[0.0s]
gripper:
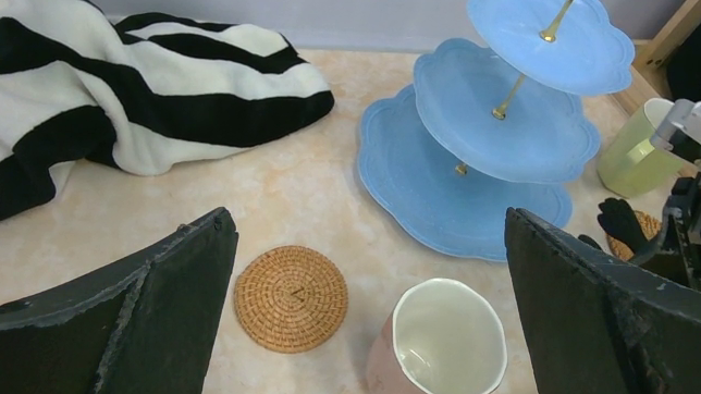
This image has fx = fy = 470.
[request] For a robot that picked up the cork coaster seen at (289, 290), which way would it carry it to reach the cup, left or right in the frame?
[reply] right
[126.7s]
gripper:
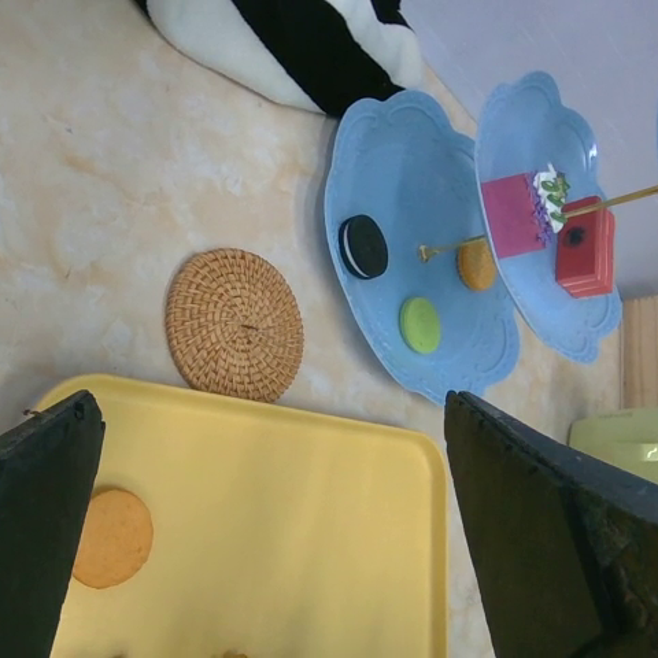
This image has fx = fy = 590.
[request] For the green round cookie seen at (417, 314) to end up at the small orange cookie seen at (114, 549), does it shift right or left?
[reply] left
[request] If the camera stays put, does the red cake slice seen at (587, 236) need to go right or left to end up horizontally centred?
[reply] left
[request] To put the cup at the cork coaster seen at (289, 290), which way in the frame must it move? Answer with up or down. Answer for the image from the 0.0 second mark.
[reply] up
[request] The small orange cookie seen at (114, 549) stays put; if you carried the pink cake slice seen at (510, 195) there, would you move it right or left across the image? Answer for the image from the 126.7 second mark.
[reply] left
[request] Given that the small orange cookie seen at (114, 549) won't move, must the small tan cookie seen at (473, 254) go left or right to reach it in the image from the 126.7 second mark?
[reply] left
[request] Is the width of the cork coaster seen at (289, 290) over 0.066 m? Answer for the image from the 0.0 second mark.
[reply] yes
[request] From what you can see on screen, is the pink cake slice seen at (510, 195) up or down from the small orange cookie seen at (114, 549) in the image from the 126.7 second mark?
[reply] up
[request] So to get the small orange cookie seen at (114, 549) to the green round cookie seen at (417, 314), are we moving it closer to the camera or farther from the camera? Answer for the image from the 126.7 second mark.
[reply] farther
